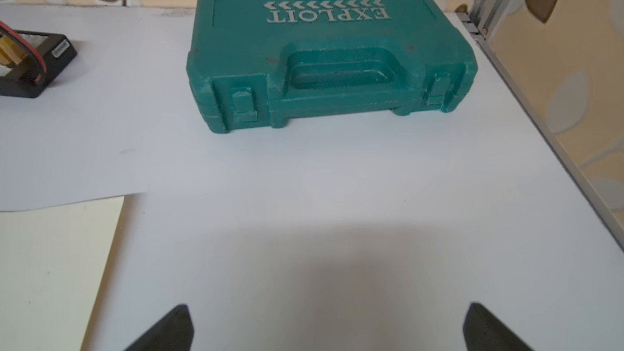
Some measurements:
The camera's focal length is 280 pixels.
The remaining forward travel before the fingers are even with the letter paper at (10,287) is 49 mm.
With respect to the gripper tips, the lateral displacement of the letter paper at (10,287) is 181 mm to the left.
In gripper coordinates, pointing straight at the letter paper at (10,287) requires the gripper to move down.
